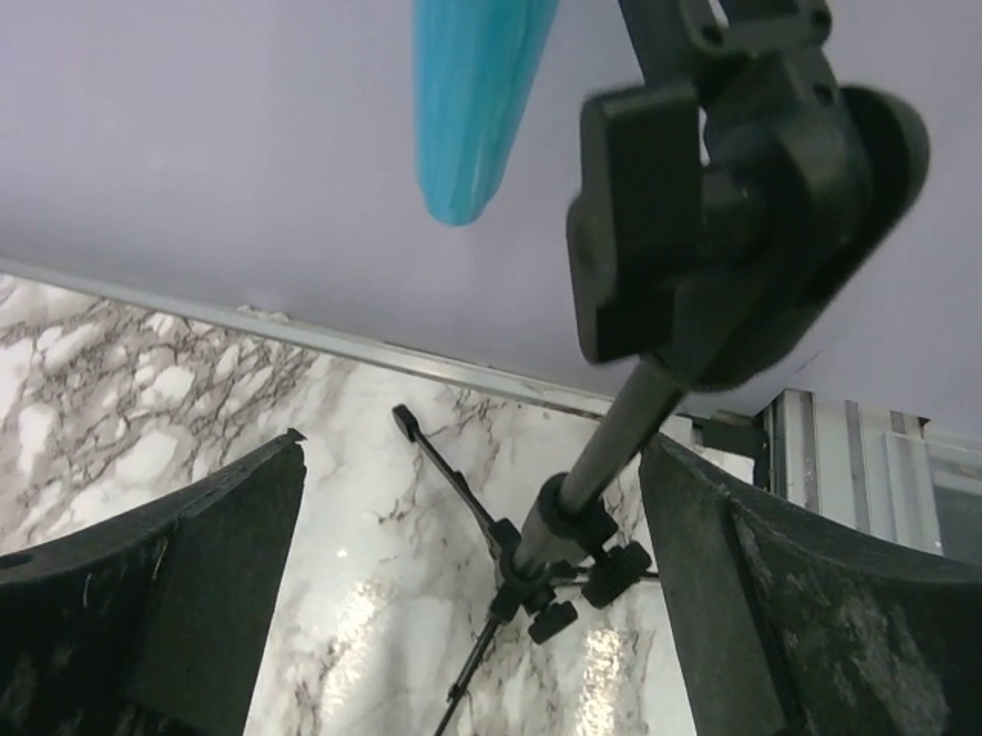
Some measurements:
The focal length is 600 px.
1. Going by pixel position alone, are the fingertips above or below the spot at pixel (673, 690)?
above
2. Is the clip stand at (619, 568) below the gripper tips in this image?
yes
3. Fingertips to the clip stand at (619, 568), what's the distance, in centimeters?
approx. 6 centimeters
